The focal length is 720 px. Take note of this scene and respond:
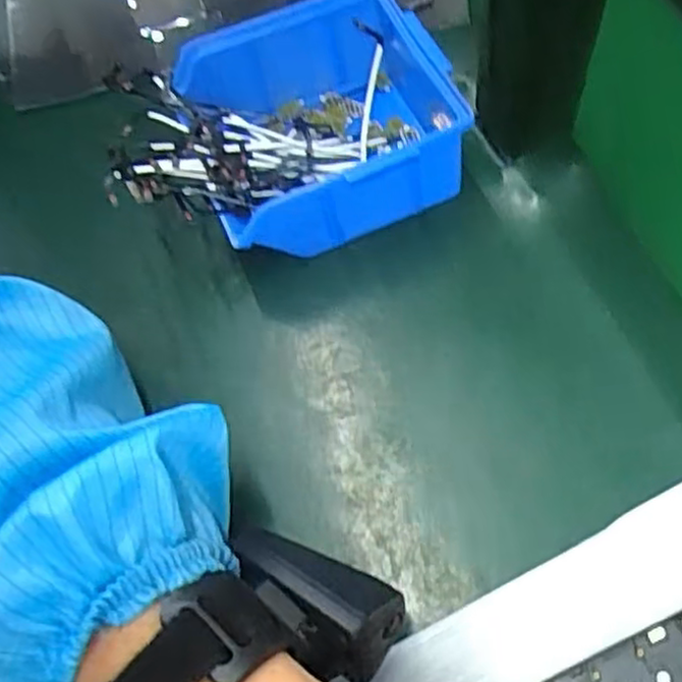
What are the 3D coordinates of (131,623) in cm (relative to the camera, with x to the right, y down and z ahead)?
(-6.4, 8.8, 23.9)

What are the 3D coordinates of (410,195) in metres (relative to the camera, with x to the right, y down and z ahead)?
(0.038, -0.079, 0.380)

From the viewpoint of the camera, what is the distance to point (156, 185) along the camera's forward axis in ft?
1.194

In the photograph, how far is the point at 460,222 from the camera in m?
0.405

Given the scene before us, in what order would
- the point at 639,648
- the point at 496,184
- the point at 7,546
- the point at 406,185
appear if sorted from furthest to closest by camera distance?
the point at 496,184, the point at 406,185, the point at 639,648, the point at 7,546

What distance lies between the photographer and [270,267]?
39.7 cm

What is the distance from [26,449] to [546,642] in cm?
21.4

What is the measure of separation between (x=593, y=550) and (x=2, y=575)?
224 mm

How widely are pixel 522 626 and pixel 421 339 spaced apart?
0.157m

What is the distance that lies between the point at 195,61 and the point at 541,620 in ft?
1.098

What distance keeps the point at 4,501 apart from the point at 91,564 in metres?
0.038

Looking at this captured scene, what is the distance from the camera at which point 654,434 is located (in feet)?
1.113

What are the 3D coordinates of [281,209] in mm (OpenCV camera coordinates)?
(-28, -65, 352)

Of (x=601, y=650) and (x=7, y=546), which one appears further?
(x=601, y=650)

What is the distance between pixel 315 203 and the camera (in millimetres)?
353

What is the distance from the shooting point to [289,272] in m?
0.400

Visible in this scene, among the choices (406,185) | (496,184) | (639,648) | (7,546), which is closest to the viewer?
(7,546)

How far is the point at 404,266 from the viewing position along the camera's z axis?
40.4 centimetres

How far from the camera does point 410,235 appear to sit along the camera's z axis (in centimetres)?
40.5

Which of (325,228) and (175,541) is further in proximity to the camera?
(325,228)

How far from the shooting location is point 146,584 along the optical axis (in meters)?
0.244

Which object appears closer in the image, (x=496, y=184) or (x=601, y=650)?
(x=601, y=650)
